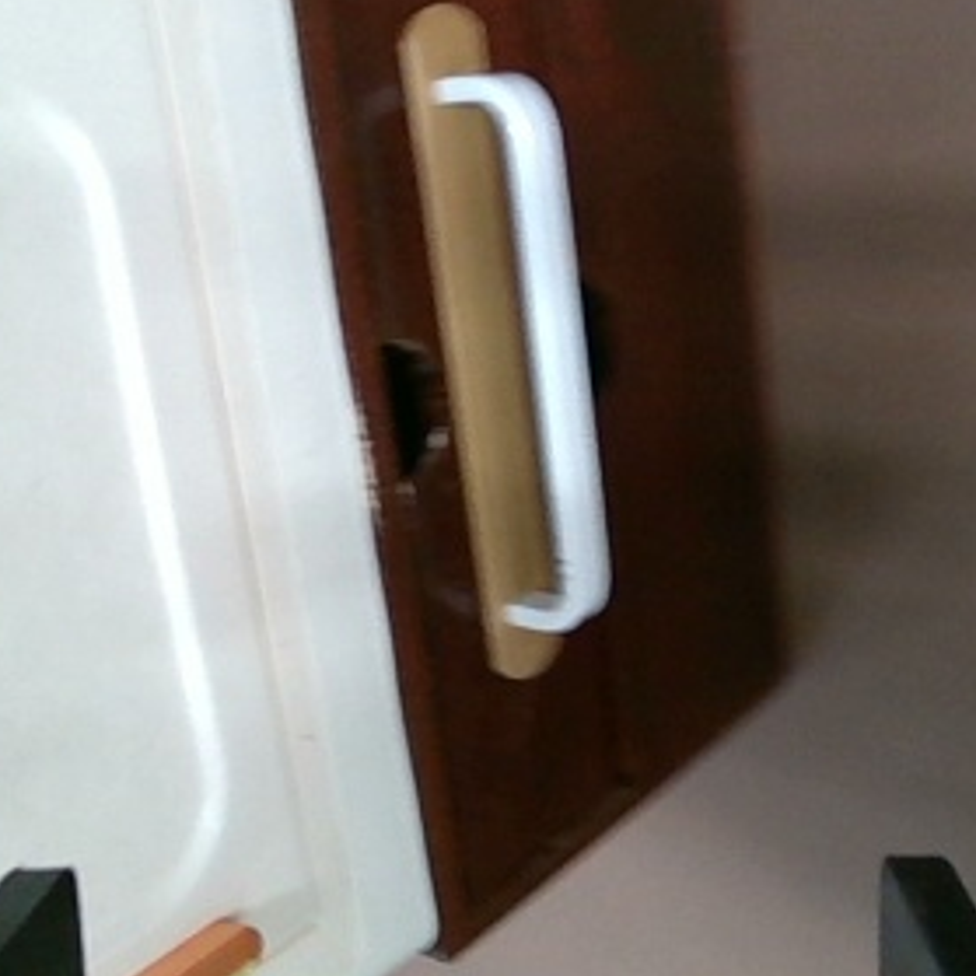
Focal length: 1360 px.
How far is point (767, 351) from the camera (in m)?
0.53
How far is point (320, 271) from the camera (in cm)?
36.5
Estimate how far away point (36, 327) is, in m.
0.30
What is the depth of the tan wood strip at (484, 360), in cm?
42.7
